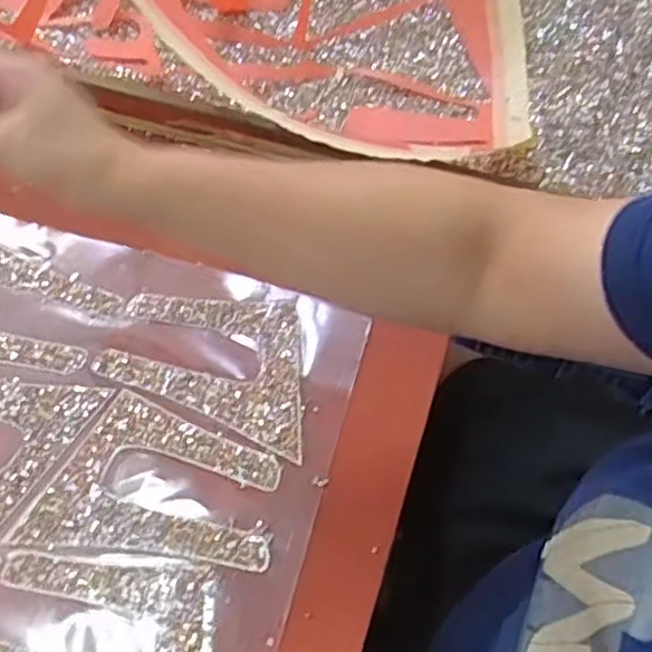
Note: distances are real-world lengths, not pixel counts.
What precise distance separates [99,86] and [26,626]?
1.368 ft

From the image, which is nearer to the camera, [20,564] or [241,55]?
[20,564]

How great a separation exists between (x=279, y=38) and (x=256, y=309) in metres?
0.300

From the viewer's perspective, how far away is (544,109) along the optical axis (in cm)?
62.5

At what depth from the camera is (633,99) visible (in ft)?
2.050

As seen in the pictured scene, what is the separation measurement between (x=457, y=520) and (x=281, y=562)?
6.66 inches

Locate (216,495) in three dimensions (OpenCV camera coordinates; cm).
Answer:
(-7.2, 10.9, 48.8)

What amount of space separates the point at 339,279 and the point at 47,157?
0.557ft

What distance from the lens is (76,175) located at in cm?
38.4

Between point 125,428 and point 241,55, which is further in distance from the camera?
point 241,55

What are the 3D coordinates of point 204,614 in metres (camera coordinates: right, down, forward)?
(-0.073, 0.171, 0.453)

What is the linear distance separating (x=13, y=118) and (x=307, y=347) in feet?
0.825

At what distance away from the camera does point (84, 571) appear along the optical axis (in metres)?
0.463

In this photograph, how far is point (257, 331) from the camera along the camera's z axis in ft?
1.775

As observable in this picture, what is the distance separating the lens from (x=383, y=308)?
0.418m

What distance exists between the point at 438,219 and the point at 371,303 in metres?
0.062

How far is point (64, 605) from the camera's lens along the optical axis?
0.454 metres

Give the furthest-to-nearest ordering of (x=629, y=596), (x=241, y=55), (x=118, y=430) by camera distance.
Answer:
(x=241, y=55) → (x=118, y=430) → (x=629, y=596)

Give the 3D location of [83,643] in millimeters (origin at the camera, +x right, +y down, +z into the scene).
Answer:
(-144, 187, 444)

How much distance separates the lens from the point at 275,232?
1.322 feet

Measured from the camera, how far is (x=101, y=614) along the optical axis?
0.452 meters

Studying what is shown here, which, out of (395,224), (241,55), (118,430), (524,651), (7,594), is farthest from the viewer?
(241,55)

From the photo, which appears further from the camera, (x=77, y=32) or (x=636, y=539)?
(x=77, y=32)
